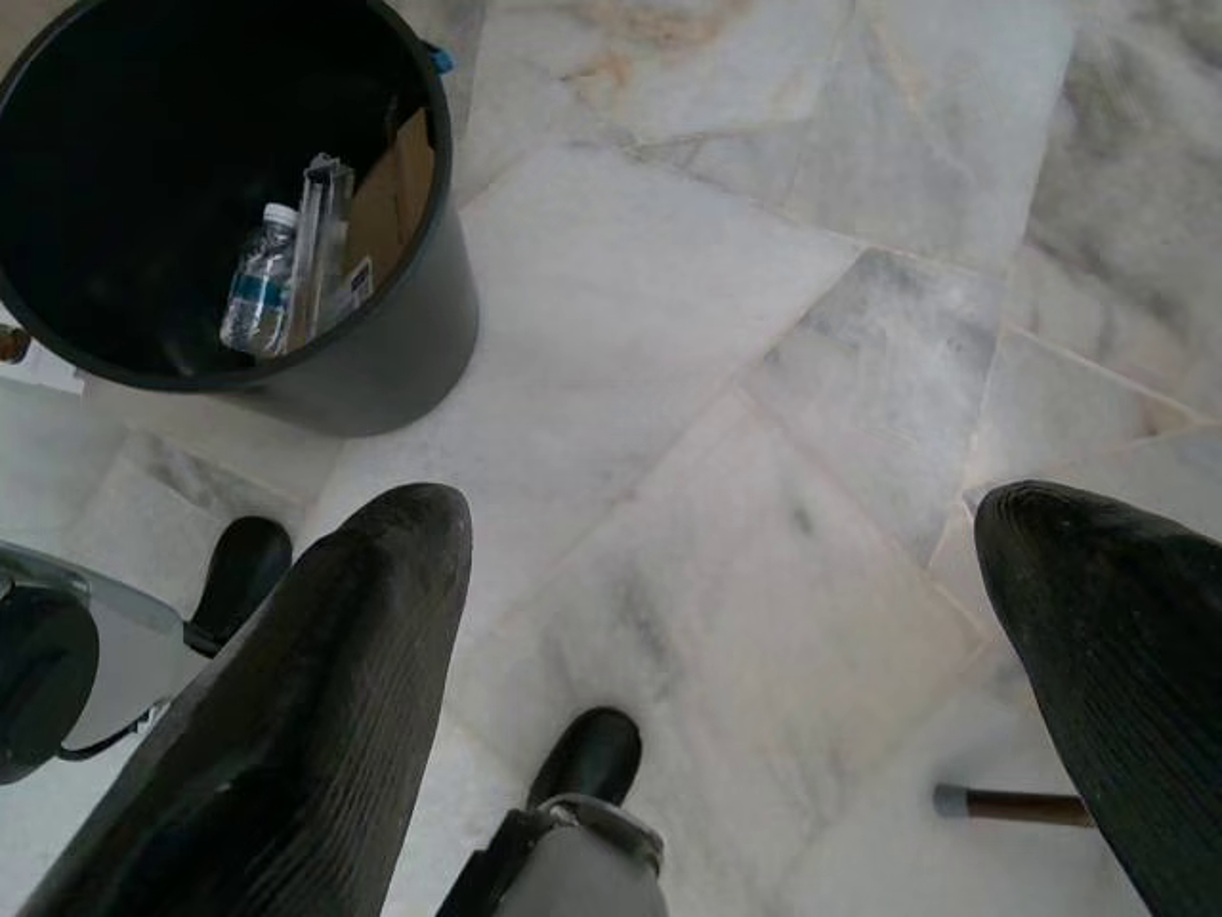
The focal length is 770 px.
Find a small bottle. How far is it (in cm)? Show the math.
Location: (256, 316)
Edges: (249, 351), (279, 205)
Size in pixels = √((279 - 249)² + (351 - 205)²) = 149 px
True size ≈ 13.0 cm
Depth = focal length · true size / size in pixels = 770 · 13.0 / 149 = 67.2 cm
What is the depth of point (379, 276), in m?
0.575
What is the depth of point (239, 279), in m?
0.666
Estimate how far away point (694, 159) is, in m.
0.745
